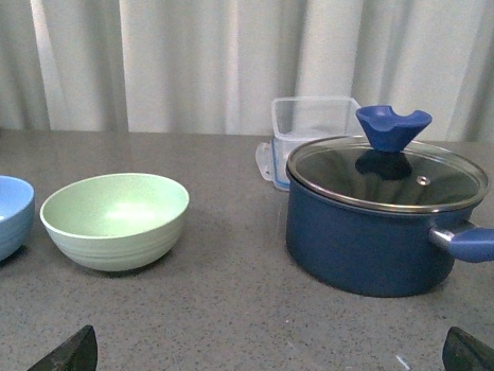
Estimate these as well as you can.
Input: To get rid of the dark navy lidded pot at (382, 213) with a single half-width crop, which side should I cut away, right or left?
Output: right
Input: To drag the green bowl at (116, 221) toward the middle of the image, which side of it do you hold, right or left?
Output: right
